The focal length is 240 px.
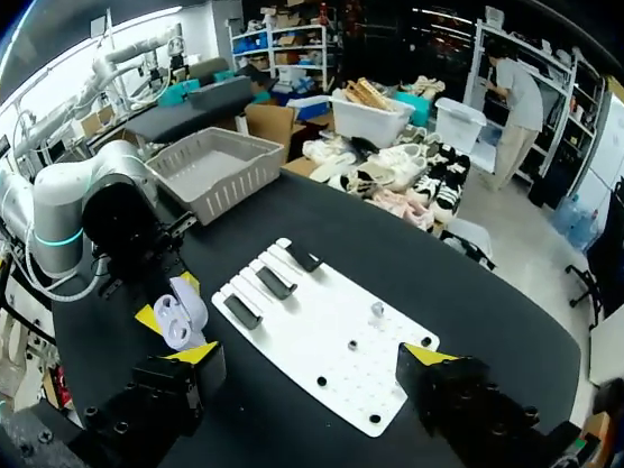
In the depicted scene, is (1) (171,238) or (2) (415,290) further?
(2) (415,290)

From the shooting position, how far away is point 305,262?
0.34 metres

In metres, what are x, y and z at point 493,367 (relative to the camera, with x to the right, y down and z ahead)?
(0.270, 0.187, 0.229)

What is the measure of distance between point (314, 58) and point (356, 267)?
364.8 centimetres

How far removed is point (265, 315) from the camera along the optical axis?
0.30 m

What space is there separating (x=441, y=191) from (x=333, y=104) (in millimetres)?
741

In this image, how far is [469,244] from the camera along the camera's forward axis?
1165 millimetres

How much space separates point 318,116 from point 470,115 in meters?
1.44

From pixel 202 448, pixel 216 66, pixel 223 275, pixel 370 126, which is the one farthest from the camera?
pixel 216 66

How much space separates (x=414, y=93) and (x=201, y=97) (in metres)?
1.26

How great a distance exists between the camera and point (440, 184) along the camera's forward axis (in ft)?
2.66

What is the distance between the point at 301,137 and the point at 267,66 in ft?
9.22

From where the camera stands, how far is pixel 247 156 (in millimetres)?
598

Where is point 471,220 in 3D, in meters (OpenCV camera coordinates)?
(1.254, -0.139, 1.561)

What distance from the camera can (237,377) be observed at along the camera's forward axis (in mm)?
249

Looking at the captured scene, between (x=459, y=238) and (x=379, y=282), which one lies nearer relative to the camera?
(x=379, y=282)

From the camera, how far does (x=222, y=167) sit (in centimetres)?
60.5

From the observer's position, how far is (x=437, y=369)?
0.215 ft

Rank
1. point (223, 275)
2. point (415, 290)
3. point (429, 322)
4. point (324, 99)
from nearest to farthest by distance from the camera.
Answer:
point (429, 322) < point (415, 290) < point (223, 275) < point (324, 99)

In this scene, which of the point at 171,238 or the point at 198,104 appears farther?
the point at 198,104

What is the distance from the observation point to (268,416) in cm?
21.5

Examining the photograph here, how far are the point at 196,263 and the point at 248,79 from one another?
1346mm

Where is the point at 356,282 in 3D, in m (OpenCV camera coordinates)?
(0.066, 0.072, 0.344)
